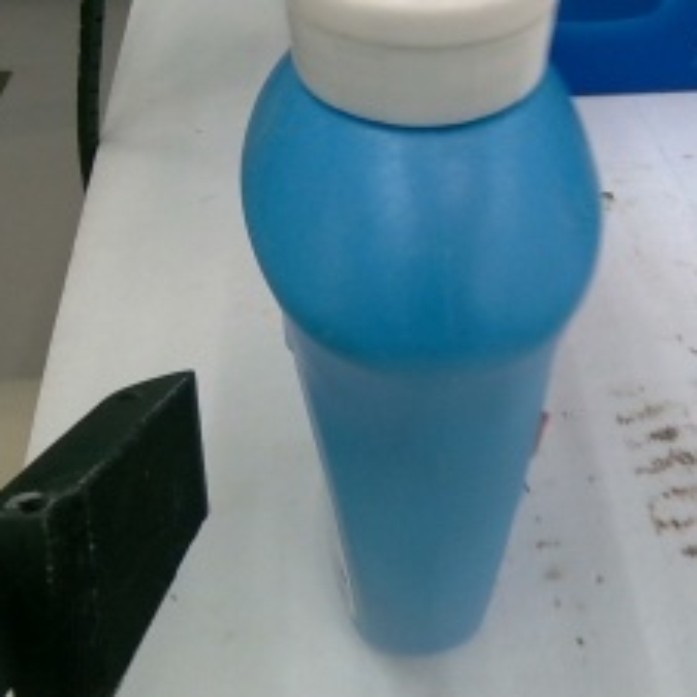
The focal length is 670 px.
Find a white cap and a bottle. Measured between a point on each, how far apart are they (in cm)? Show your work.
White cap: at (416, 63), depth: about 7.2 cm
Bottle: at (419, 193), depth: about 7.9 cm
Difference in the image plane: about 1.2 cm
Depth difference = 7.9 - 7.2 = 0.7 cm
Distance = sqrt(difference in the image plane^2 + depth difference^2) = sqrt(1.2^2 + 0.7^2) = 1.4 cm
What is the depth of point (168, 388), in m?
0.089
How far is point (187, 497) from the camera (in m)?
0.093
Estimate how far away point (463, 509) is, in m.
0.125
